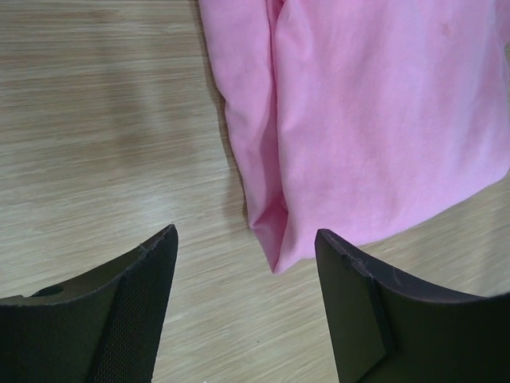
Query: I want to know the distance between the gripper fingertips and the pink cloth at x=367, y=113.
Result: 0.105 m
